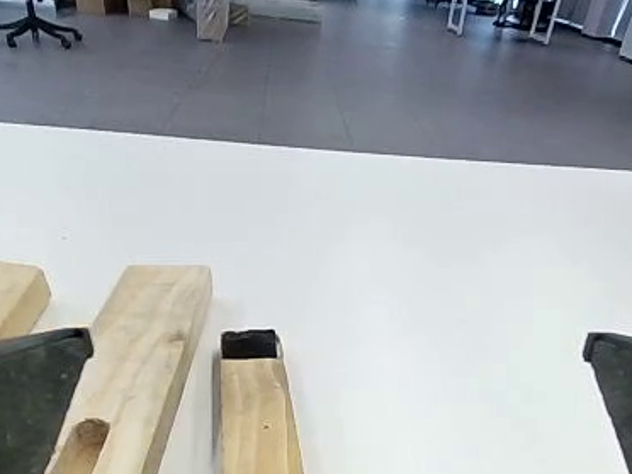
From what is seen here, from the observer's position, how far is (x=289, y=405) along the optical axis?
0.169 metres

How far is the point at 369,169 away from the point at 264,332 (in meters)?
0.243

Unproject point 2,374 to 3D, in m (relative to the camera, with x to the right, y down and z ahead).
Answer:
(-0.045, 0.020, 0.075)

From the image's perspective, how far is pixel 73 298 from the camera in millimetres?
233

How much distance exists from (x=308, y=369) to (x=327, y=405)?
20mm

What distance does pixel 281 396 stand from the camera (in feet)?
0.565

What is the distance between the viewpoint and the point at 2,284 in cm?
21.2

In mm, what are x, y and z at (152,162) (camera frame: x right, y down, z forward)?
(-116, -51, 386)

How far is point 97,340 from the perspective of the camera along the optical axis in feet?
0.630

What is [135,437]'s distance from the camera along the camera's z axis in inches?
6.07

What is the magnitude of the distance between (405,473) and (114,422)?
0.096 meters

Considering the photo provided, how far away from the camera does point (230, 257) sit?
282 millimetres

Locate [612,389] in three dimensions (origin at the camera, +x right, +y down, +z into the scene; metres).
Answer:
(0.052, 0.027, 0.085)

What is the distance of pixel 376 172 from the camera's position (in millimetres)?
412

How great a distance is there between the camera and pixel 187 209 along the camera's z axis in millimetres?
327

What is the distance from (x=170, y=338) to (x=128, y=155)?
236 mm

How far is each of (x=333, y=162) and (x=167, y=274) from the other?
218mm
